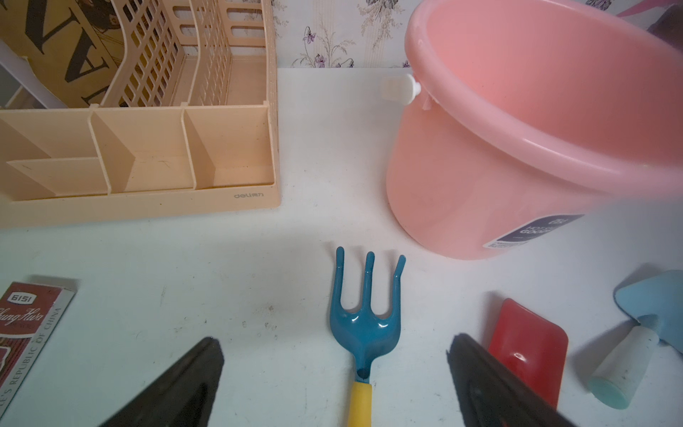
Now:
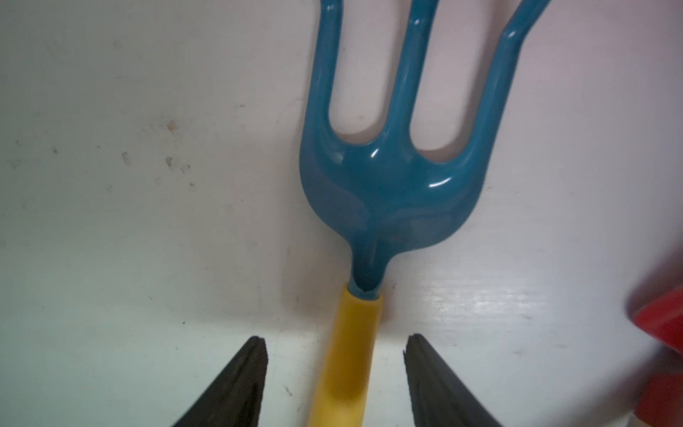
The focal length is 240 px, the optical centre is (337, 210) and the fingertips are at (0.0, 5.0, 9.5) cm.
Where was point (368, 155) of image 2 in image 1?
[356, 317]
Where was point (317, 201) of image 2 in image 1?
[338, 338]
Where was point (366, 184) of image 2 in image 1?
[357, 329]
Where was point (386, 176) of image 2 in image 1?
[364, 325]
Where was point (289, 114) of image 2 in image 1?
[323, 302]
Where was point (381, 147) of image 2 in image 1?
[361, 314]
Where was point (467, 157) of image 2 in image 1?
[393, 316]
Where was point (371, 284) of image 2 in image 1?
[366, 375]
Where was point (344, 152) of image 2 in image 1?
[347, 316]
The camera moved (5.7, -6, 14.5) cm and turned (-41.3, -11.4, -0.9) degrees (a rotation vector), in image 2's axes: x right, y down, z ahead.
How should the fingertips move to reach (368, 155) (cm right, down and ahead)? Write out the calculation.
In image 1: (356, 317)
Lens distortion: small, but non-square pixels can throw off triangulation
Depth ~ 9.1 cm
Right of the camera = (x - centre x) * depth / focal length = (368 - 337) * 9.1 / 240 = 1.2 cm
Down from the camera = (y - centre y) * depth / focal length = (155 - 210) * 9.1 / 240 = -2.1 cm
Offset = (right, down, depth) - fingertips = (1.2, -2.1, 9.1) - (0.0, 5.0, 9.5) = (1.2, -7.1, -0.4) cm
Would closing now pinch that exact spot? no
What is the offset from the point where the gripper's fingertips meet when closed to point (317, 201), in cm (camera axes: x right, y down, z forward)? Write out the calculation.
In image 1: (338, 338)
Lens distortion: small
Corrected for the turn = (338, 338) rotated by (41.3, 11.4, 0.9) degrees = (386, 154)
Disparity in x = 386 - 317 = 69 px
Pixels from centre = 386 - 337 = 49 px
Depth = (focal length * move right - pixels from centre * move ahead) / disparity = (240 * 5.7 - 49 * 14.5) / 69 = (1368 - 710.5) / 69 = 657.5 / 69 = 9.5 cm
Right of the camera = (x - centre x) * depth / focal length = (317 - 337) * 9.5 / 240 = -0.8 cm
Down from the camera = (y - centre y) * depth / focal length = (201 - 210) * 9.5 / 240 = -0.4 cm
Offset = (right, down, depth) - fingertips = (-0.8, -0.4, 9.5) - (0.0, 5.0, 9.5) = (-0.8, -5.4, 0.0) cm
Would closing now pinch that exact spot? no
